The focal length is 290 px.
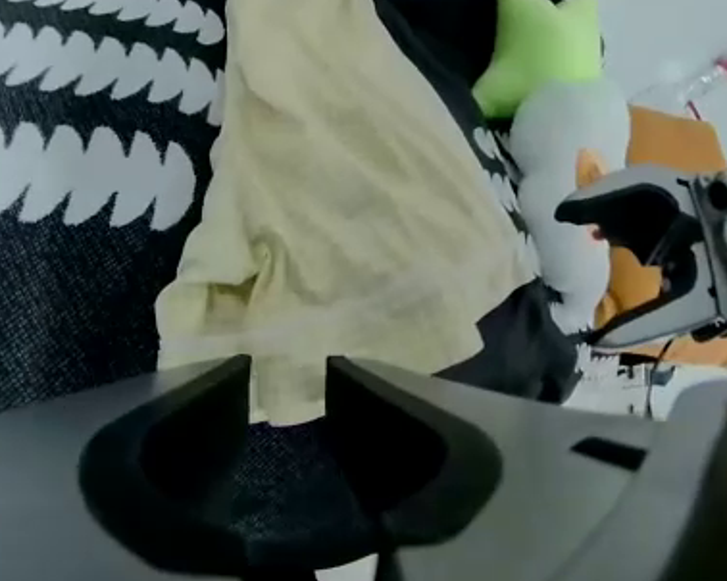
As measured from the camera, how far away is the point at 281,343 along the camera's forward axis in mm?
122

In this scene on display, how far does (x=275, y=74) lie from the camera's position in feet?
0.431

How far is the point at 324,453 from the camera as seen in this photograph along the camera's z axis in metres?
0.148

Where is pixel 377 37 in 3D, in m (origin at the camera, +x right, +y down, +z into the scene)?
(0.026, -0.220, 0.202)

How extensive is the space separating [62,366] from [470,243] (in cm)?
24.9

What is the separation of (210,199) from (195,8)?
154 millimetres

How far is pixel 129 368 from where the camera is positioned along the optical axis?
0.282 ft

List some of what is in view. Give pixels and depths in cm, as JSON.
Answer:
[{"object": "shorts", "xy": [327, 174], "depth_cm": 13.8}]

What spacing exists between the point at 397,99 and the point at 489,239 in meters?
0.137

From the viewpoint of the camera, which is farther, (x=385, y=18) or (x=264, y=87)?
(x=385, y=18)

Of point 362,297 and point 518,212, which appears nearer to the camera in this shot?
point 362,297

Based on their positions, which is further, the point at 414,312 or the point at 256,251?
the point at 414,312

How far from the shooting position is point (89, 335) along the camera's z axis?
76 millimetres

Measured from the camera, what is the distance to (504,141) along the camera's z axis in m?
0.362

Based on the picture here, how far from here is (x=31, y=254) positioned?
0.060 m

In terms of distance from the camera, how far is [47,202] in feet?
0.209

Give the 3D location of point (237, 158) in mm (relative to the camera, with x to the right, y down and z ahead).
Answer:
(-57, -60, 115)

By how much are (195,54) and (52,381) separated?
182 mm
